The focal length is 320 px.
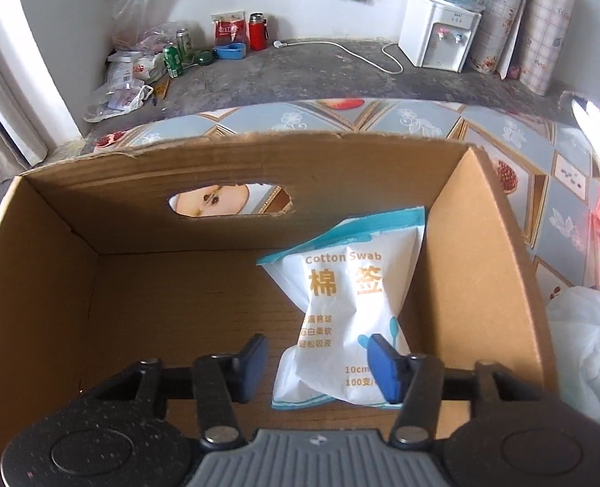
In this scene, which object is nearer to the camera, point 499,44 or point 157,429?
point 157,429

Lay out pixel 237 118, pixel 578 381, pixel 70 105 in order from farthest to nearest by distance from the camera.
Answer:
pixel 70 105
pixel 237 118
pixel 578 381

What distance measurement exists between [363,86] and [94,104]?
3.692ft

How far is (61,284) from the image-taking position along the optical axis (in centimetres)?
18.3

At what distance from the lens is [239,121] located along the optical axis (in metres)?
0.348

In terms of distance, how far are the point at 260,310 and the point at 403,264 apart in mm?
102

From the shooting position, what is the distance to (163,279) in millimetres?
232

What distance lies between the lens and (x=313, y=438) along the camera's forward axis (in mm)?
57

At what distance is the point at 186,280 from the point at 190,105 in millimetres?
1111

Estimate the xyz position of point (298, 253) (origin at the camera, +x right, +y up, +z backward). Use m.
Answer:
(-0.001, -0.006, -0.202)

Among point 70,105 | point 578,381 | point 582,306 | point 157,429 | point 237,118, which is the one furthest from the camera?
point 70,105

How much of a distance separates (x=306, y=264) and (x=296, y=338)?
53mm

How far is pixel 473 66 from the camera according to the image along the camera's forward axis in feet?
4.333

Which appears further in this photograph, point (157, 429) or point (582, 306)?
point (582, 306)

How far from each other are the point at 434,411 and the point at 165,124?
1.301 feet

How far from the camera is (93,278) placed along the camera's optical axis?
0.740 feet

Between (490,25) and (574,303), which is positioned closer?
(574,303)

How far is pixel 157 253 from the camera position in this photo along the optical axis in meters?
0.242

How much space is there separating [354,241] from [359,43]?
1580 millimetres

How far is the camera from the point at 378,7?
4.039ft

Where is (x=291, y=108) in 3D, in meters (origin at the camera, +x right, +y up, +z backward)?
(-0.011, 0.159, -0.358)

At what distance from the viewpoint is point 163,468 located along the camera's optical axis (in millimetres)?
46

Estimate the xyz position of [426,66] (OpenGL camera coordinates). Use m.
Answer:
(0.585, 0.861, -1.291)
